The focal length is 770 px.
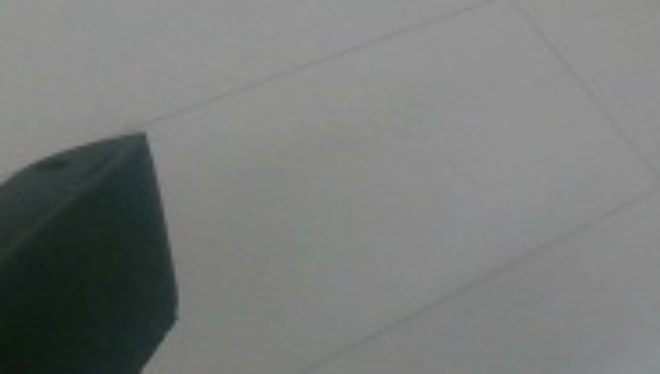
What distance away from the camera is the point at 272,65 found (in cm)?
25.8

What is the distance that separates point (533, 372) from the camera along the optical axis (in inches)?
7.72

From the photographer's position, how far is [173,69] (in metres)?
0.258

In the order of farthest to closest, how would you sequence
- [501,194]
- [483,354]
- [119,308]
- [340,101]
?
1. [340,101]
2. [501,194]
3. [483,354]
4. [119,308]

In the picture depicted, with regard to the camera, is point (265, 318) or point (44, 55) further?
point (44, 55)

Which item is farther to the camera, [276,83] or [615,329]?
[276,83]

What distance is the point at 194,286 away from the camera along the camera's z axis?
215 mm

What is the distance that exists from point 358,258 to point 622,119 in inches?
3.91

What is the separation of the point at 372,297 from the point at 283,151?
0.055m

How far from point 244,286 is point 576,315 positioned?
0.297 ft

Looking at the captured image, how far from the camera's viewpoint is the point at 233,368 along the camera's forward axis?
0.202m

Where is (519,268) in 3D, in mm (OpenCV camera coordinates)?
(54, 23, 213)

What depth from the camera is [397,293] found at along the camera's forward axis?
0.211m

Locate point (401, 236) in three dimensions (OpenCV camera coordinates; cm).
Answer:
(2.1, 1.4, 22.1)

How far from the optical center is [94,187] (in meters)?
0.080

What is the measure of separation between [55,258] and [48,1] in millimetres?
221

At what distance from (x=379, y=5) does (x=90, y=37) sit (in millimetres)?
92

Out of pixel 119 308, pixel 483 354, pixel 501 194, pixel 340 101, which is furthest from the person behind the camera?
pixel 340 101

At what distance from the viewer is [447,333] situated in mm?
204

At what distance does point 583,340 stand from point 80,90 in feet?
0.545

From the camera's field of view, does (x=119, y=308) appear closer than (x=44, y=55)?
Yes

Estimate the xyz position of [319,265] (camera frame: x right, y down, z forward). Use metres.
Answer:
(-0.002, 0.022, 0.217)

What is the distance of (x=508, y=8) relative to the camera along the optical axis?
0.270 metres
